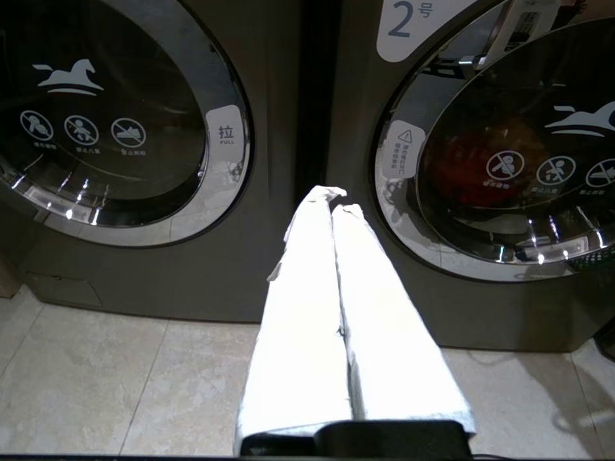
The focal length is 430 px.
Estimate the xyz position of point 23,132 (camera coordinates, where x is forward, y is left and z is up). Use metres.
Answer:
(0.696, 0.472, 0.164)

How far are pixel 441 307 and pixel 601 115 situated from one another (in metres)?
0.487

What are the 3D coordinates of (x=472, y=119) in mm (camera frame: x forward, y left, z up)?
(625, -234, 158)

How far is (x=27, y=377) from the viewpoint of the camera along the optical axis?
0.993m

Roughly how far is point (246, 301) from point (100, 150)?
0.481 m

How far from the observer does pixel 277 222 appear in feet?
2.714

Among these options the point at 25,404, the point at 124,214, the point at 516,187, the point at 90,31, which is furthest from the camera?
the point at 25,404

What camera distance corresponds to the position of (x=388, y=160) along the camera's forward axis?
67.9cm

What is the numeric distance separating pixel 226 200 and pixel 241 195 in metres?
0.029

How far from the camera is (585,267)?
0.812 m

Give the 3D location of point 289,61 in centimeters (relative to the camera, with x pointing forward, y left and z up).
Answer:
(60.4, 2.7, 23.6)

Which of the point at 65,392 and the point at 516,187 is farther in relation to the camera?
the point at 65,392

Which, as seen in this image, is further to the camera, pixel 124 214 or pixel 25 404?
pixel 25 404

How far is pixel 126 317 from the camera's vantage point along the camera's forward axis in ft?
3.645

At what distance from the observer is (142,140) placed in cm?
69.8

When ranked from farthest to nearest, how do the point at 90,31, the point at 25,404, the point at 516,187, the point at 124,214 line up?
the point at 25,404 → the point at 124,214 → the point at 516,187 → the point at 90,31

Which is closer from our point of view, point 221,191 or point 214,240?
point 221,191

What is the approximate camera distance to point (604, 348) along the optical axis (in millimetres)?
1075

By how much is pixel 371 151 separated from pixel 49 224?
0.640 metres

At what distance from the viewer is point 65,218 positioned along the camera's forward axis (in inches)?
31.96

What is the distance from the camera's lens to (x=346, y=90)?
0.617m

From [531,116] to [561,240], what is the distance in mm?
289

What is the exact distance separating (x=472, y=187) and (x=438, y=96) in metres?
0.186
